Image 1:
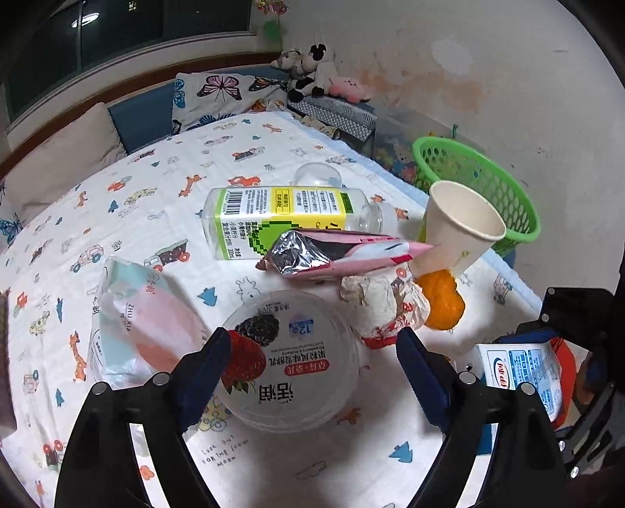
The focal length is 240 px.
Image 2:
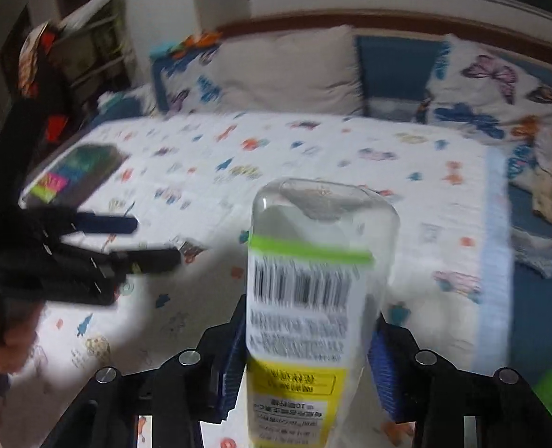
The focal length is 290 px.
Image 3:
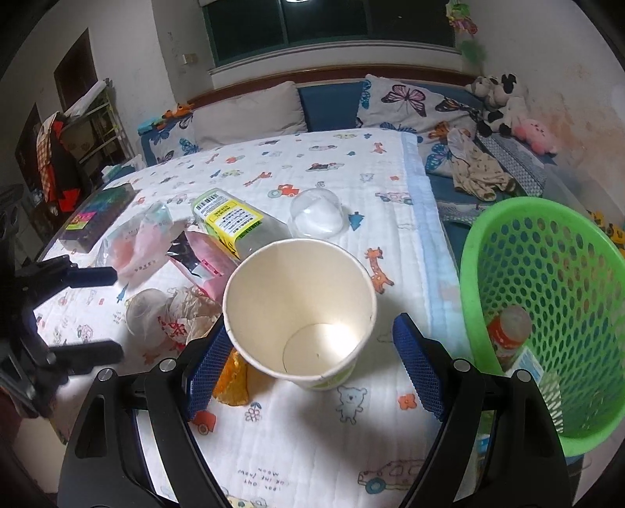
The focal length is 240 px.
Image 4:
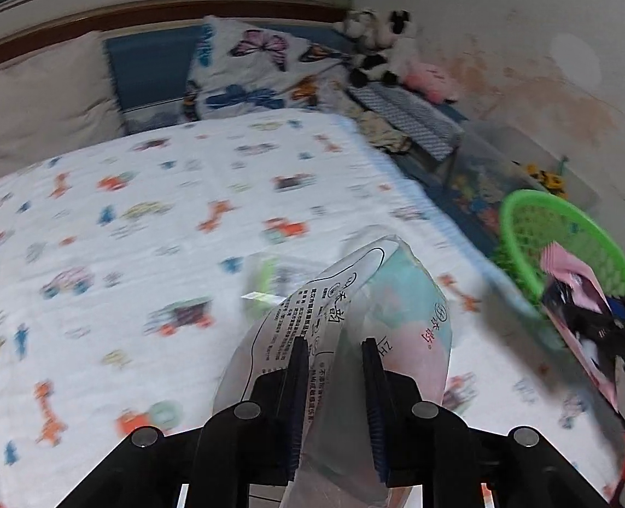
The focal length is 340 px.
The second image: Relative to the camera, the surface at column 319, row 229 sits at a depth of 8 centimetres.
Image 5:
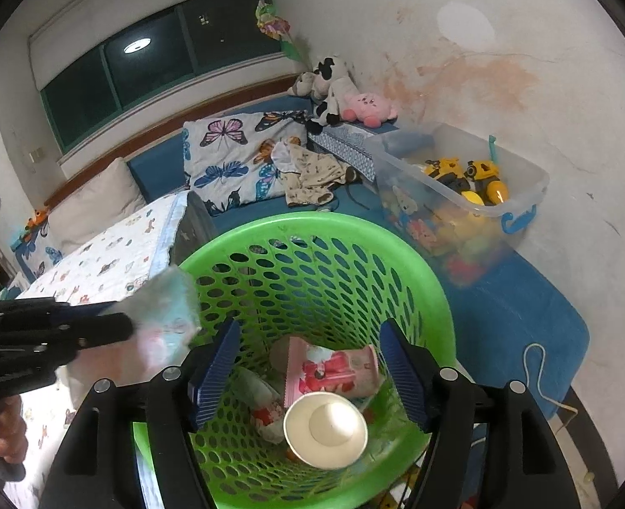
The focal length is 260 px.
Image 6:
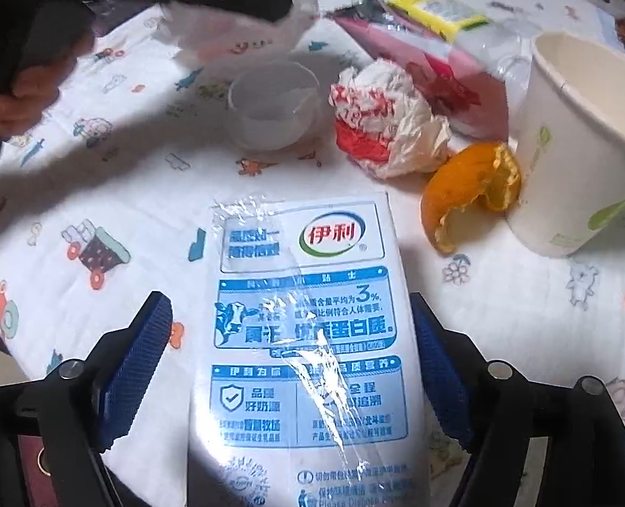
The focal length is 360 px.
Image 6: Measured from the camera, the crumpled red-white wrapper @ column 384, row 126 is 14 centimetres away.
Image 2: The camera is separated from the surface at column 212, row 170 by 41 centimetres.
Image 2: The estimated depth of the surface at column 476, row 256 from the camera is 22 centimetres.
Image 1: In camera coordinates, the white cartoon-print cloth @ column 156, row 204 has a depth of 24 centimetres.
